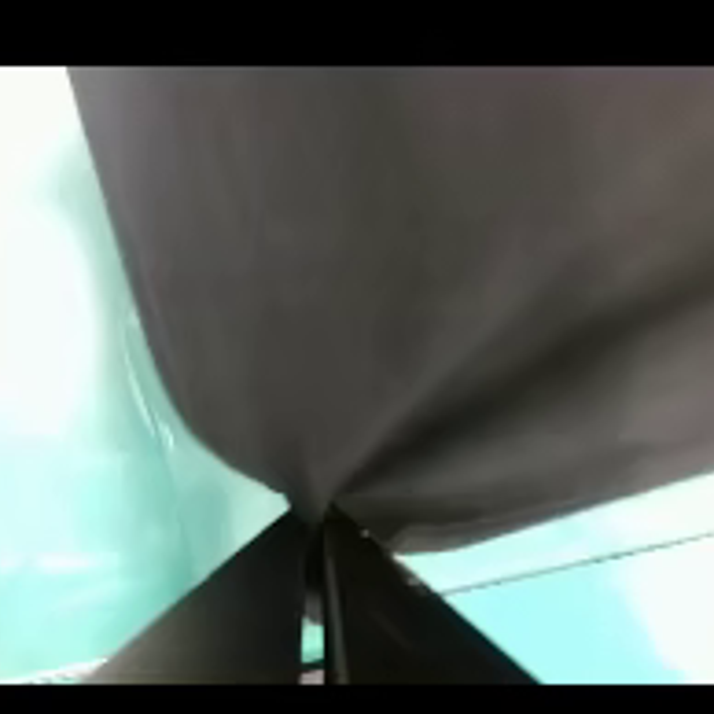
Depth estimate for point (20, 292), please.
227 millimetres

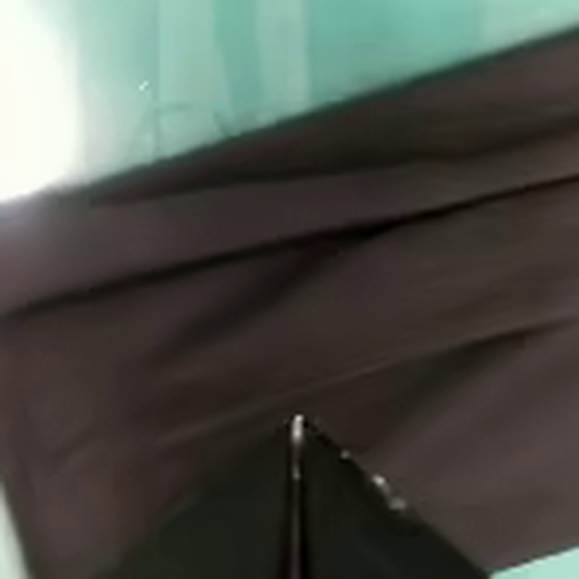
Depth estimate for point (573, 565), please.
315 millimetres

